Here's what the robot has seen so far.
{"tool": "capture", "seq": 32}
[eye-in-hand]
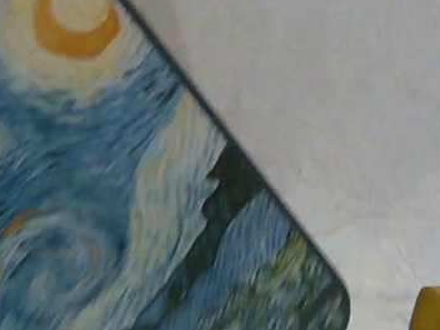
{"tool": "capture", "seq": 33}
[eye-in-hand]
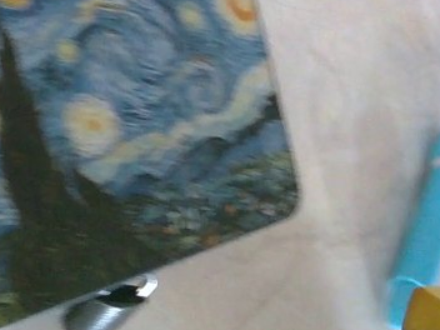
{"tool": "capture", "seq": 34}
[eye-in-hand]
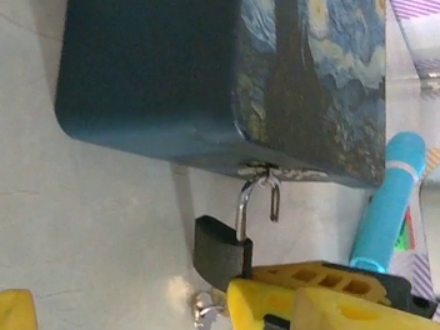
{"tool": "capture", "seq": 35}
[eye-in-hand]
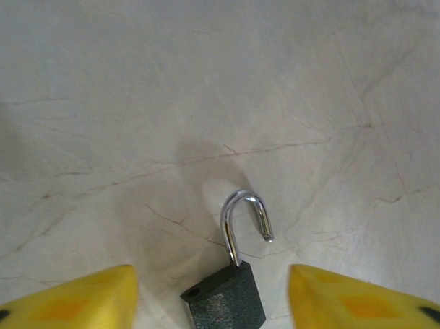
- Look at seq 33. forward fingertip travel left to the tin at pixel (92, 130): 10 cm
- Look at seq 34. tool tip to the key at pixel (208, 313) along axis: 12 cm
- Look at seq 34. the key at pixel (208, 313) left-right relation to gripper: right
